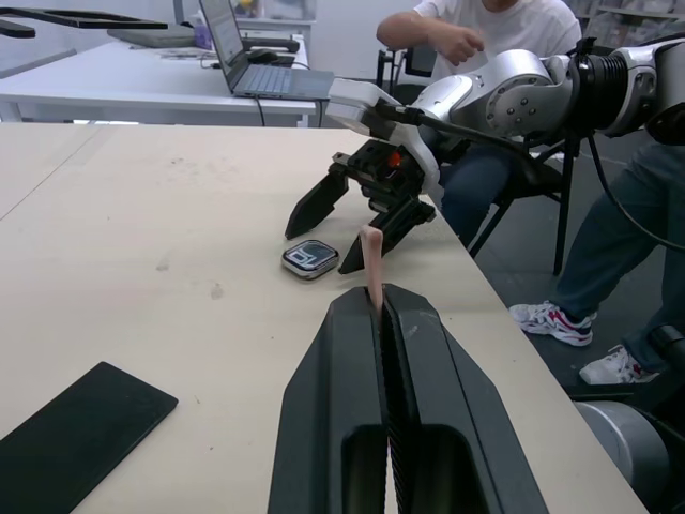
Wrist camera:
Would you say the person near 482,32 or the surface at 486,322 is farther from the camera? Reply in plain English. In this photo, of the person near 482,32 and the surface at 486,322, the more distant one is the person near 482,32.
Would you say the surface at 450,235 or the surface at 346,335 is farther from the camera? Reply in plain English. In this photo, of the surface at 450,235 and the surface at 346,335, the more distant one is the surface at 450,235.
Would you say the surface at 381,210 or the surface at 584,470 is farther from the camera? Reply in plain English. In this photo, of the surface at 381,210 and the surface at 584,470, the more distant one is the surface at 381,210.
